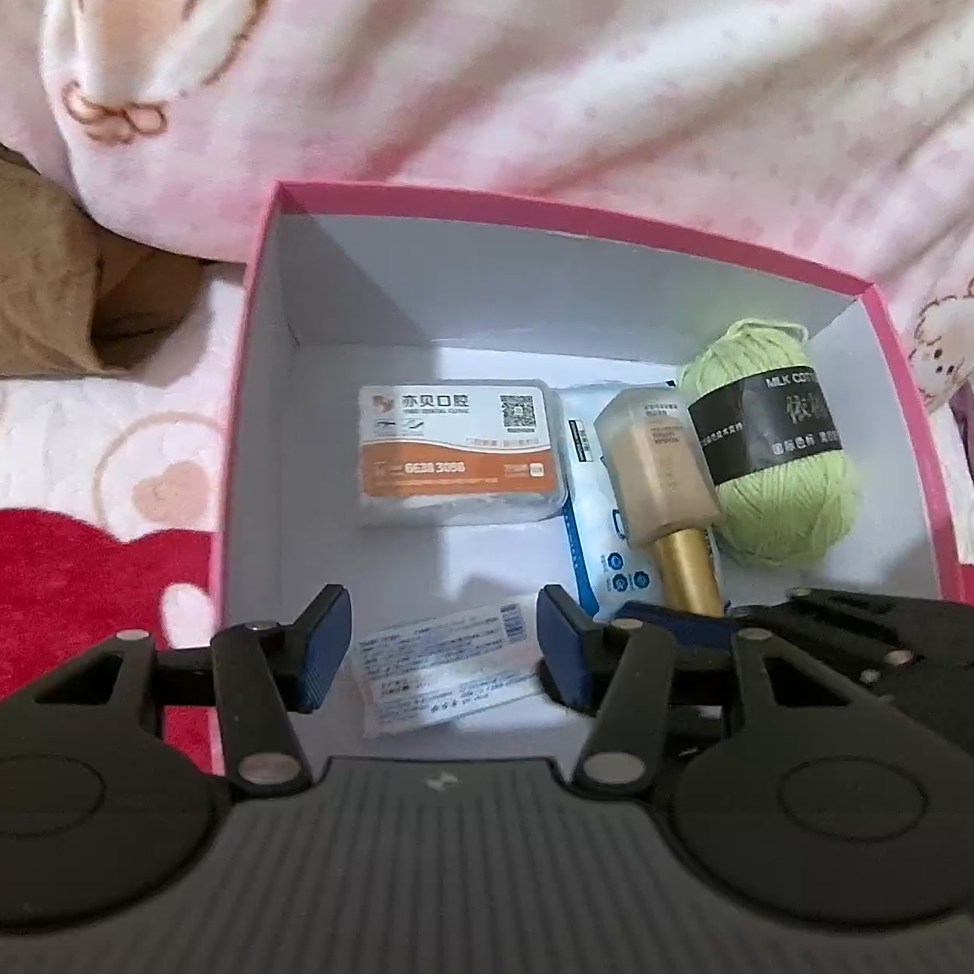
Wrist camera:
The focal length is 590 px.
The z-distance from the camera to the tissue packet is 22 cm.
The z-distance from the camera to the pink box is 16 cm.
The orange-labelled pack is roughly 9 cm across.
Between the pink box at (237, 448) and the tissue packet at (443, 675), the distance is 12 cm.
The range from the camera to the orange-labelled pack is 24 cm.
